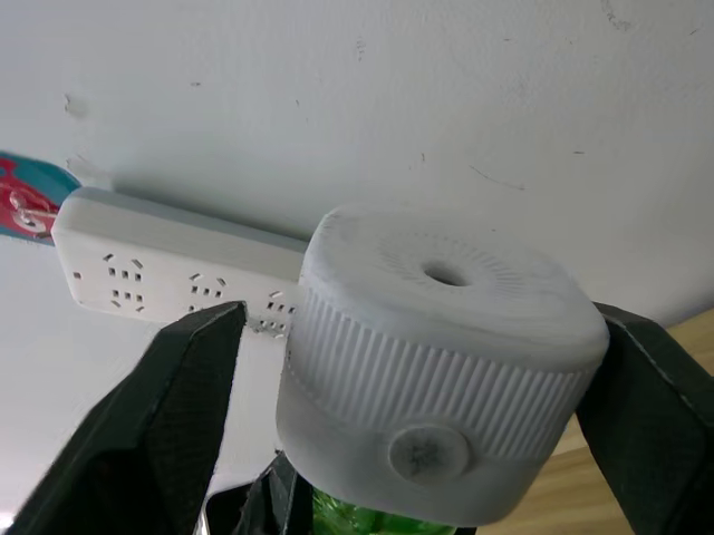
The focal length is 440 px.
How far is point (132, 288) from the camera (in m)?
0.232
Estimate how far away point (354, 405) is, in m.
0.072
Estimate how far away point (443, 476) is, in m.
0.075
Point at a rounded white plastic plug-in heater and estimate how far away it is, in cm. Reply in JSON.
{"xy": [447, 348], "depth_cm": 6.8}
